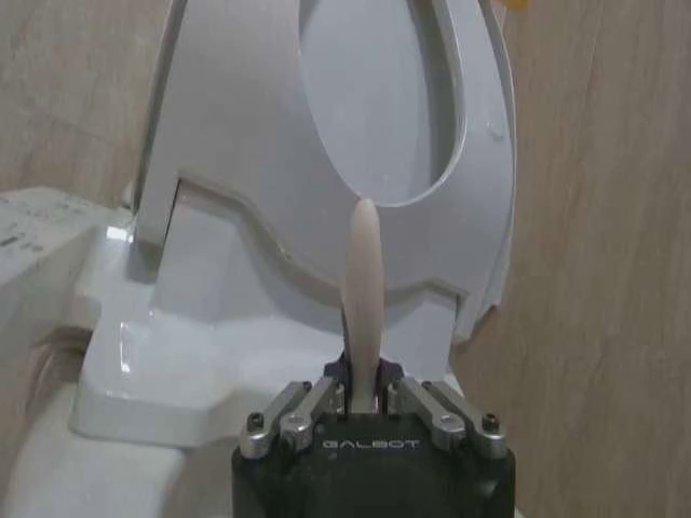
Prompt: Need depth of the point at column 585, row 264 from the camera. Reply in plain English.
Response: The camera is 63.0 centimetres from the point at column 585, row 264.

Prompt: Need depth of the white handle at column 361, row 281 from the camera. Reply in plain English.
Response: The camera is 17.3 centimetres from the white handle at column 361, row 281.

Prompt: Need depth of the point at column 597, row 398 from the camera. Reply in plain English.
Response: The camera is 57.5 centimetres from the point at column 597, row 398.

